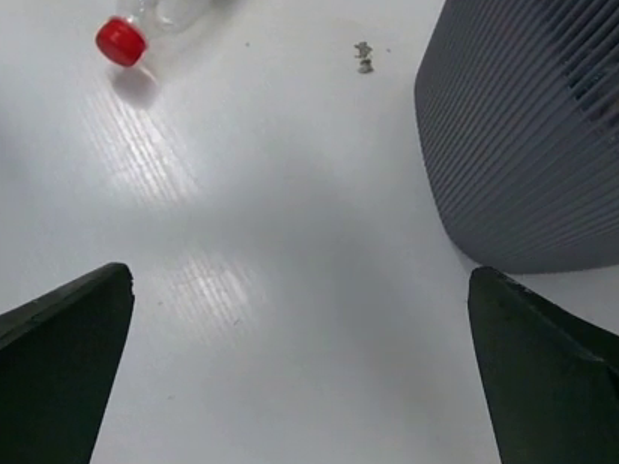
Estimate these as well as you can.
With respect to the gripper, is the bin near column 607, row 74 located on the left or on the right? right
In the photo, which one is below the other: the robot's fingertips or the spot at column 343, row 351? the spot at column 343, row 351
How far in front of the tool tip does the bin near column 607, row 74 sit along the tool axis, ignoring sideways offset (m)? 0.100
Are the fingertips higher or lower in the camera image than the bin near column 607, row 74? lower
